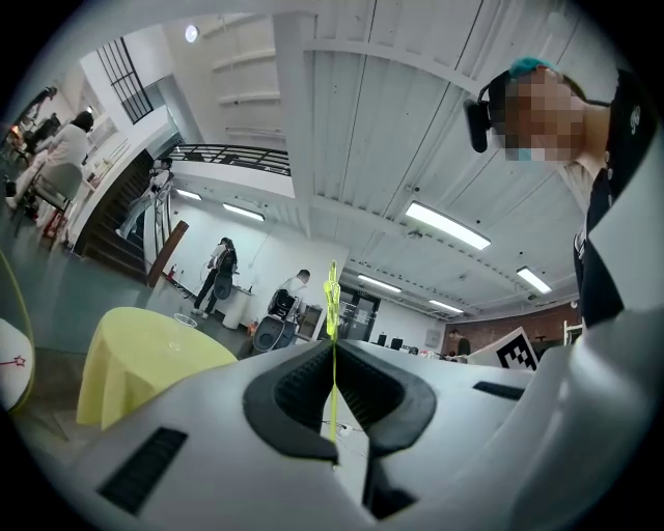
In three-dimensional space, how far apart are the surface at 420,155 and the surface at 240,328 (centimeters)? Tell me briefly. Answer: The direct distance between the surface at 420,155 and the surface at 240,328 works out to 381.0cm.
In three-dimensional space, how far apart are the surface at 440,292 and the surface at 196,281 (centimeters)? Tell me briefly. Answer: The direct distance between the surface at 440,292 and the surface at 196,281 works out to 616.9cm.
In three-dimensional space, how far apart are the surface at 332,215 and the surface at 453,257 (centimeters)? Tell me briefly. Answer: The direct distance between the surface at 332,215 and the surface at 453,257 works out to 222.2cm.
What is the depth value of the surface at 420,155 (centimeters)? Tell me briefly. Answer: Looking through the camera, the surface at 420,155 is about 128.6cm away.
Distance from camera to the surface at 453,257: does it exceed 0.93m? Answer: Yes.
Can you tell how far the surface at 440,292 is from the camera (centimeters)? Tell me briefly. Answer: Looking through the camera, the surface at 440,292 is about 383.4cm away.
